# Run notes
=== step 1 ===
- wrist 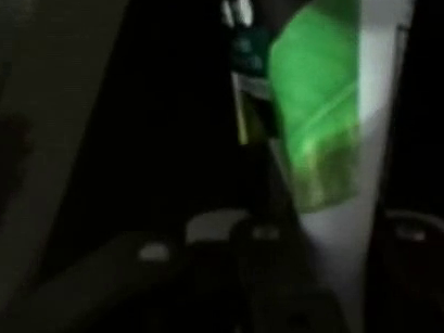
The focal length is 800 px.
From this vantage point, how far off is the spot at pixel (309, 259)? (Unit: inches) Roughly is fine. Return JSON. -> {"answer_in": 5}
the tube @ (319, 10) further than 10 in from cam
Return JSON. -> {"answer": false}
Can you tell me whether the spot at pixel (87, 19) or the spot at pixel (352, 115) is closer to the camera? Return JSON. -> {"answer": "spot at pixel (352, 115)"}
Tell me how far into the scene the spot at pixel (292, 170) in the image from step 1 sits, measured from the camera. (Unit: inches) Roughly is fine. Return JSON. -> {"answer_in": 6}
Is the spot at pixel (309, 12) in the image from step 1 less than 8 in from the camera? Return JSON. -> {"answer": true}
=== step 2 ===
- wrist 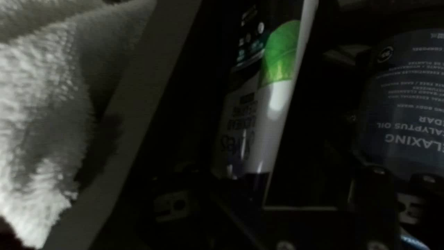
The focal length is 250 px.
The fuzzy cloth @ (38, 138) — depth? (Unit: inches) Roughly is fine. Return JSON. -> {"answer_in": 4}
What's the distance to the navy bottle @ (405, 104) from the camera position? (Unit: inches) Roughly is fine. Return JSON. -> {"answer_in": 6}
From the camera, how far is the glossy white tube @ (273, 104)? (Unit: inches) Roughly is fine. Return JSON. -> {"answer_in": 4}
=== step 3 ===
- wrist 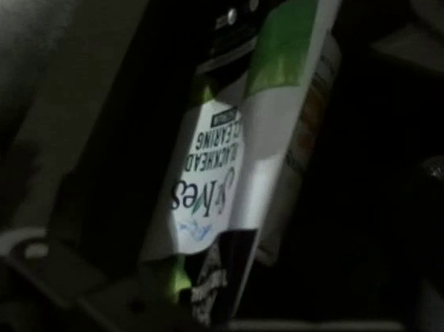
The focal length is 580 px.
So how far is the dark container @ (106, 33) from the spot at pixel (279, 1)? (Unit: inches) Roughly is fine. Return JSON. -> {"answer_in": 2}
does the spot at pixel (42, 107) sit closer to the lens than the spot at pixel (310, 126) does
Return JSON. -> {"answer": true}
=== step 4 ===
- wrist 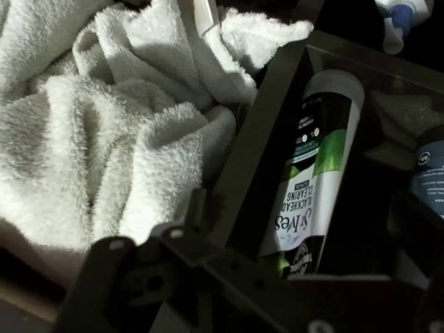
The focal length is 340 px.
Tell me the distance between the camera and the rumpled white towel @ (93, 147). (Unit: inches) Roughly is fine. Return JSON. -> {"answer_in": 8}
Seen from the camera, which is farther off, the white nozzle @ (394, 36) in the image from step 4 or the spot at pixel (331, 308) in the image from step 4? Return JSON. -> {"answer": "white nozzle @ (394, 36) in the image from step 4"}
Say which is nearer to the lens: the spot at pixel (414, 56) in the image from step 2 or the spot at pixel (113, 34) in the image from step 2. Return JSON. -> {"answer": "spot at pixel (113, 34) in the image from step 2"}
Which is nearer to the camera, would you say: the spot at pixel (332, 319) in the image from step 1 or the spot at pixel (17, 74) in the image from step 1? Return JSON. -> {"answer": "spot at pixel (332, 319) in the image from step 1"}
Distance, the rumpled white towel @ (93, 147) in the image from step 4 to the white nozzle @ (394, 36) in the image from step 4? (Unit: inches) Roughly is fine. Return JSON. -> {"answer_in": 13}
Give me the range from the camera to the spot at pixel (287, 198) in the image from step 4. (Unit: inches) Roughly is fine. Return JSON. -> {"answer_in": 9}
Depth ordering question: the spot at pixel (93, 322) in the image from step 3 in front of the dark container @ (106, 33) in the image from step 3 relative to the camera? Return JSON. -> {"answer": true}
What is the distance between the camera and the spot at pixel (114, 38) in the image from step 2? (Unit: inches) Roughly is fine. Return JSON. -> {"answer_in": 4}
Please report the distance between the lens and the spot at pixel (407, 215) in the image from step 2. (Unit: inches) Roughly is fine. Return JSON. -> {"answer_in": 5}
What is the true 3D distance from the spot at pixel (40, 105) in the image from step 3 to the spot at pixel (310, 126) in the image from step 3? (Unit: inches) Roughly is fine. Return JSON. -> {"answer_in": 3}
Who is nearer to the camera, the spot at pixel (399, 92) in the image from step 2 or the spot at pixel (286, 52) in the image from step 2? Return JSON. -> {"answer": "spot at pixel (286, 52) in the image from step 2"}
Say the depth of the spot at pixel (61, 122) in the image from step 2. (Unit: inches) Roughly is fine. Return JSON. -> {"answer_in": 4}
